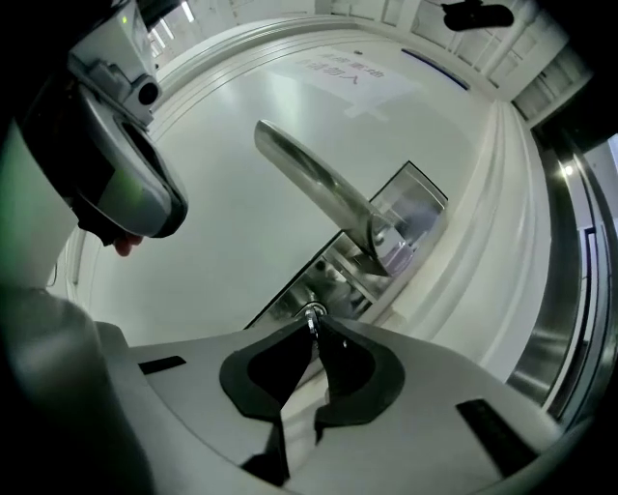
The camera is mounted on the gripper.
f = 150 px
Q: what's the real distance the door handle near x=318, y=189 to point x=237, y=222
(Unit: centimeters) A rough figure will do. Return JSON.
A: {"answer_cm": 11}
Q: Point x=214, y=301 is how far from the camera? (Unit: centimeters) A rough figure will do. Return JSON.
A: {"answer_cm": 14}
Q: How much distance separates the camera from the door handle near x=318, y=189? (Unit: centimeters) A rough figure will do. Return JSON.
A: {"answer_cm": 8}
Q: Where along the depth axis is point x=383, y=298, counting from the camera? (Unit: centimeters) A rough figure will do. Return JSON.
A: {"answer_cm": 12}
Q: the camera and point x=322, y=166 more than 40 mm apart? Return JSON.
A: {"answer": true}
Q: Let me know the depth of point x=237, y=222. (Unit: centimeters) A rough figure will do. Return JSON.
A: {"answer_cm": 15}
